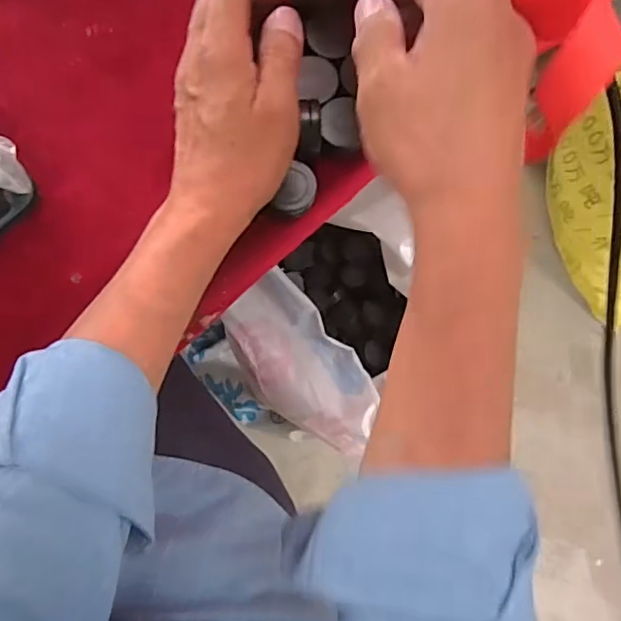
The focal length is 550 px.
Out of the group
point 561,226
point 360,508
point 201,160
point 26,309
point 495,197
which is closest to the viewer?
point 495,197

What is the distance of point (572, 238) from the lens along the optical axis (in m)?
1.035

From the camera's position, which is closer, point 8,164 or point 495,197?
point 495,197

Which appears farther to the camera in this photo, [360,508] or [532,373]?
[532,373]

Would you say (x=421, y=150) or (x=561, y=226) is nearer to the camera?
(x=421, y=150)

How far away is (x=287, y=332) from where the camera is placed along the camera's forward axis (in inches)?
24.24

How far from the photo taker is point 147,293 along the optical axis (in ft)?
0.865

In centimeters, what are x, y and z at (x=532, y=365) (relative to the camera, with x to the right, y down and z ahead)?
(42.2, 11.0, 109.8)

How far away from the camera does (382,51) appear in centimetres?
24.3

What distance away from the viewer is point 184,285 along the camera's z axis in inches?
10.95

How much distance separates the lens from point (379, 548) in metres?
0.249

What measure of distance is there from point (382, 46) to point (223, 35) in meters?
0.084

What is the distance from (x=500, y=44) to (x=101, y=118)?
235mm

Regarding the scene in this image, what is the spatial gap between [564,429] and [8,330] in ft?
3.372

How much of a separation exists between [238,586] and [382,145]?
1.161ft

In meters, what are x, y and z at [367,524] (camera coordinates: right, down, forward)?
(0.026, 0.100, 0.255)

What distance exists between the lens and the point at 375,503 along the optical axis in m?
0.254

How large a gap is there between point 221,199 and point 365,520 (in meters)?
0.174

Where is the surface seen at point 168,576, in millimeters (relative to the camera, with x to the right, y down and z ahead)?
(-112, 210, 414)

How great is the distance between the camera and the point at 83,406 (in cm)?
23.8

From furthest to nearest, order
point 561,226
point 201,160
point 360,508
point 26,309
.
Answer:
point 561,226, point 26,309, point 201,160, point 360,508

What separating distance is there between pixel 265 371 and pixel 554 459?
2.380 ft

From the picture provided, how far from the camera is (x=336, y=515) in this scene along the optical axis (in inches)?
10.65
